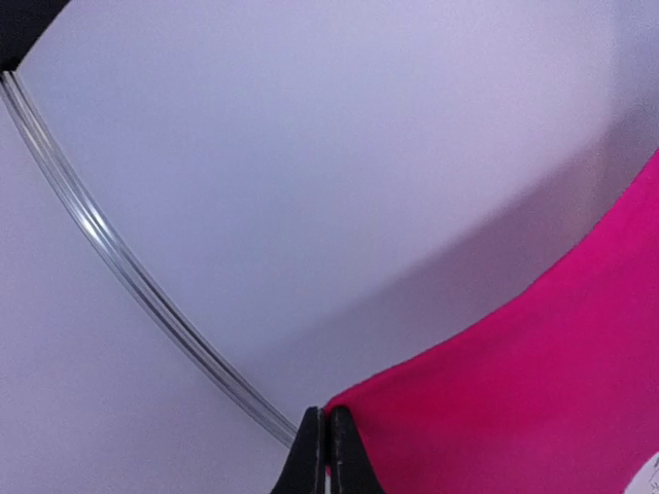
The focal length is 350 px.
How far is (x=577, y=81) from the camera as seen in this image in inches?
15.70

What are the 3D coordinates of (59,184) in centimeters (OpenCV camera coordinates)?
(-40.1, -8.7, 41.7)

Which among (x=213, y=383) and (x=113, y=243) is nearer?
(x=113, y=243)

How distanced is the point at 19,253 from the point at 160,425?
0.283m

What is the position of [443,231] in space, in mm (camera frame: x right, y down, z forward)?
(166, -16, 480)

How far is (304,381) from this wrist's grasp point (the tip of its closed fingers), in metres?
0.515

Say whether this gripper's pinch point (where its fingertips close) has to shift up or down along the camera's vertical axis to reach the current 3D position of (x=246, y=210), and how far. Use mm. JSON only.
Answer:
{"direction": "up", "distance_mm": 95}

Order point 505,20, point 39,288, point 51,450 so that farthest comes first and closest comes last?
point 505,20
point 39,288
point 51,450

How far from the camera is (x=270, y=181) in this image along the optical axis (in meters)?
0.452

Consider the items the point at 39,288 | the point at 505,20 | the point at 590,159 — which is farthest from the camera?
the point at 590,159

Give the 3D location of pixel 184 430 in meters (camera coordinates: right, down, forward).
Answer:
(-0.197, 0.262, 0.414)

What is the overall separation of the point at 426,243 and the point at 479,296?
0.136 meters

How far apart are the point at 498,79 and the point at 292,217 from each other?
34.3 centimetres

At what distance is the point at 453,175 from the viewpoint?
452 mm

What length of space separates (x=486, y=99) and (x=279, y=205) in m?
0.317

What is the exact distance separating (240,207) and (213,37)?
23.2 centimetres

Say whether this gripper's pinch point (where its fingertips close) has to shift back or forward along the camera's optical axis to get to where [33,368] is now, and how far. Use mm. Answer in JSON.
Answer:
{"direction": "forward", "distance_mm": 170}

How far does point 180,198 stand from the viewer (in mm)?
457

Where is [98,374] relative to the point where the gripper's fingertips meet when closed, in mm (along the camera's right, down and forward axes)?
(-276, 107, 249)

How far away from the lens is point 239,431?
0.510 meters

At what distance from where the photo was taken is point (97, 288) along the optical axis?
0.415m

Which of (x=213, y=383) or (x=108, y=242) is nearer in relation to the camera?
(x=108, y=242)

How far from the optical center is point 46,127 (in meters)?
0.404

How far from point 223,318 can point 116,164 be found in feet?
0.937

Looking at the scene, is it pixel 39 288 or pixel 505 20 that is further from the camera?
pixel 505 20

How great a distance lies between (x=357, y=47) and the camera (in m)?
0.393

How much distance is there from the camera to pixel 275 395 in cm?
58.4
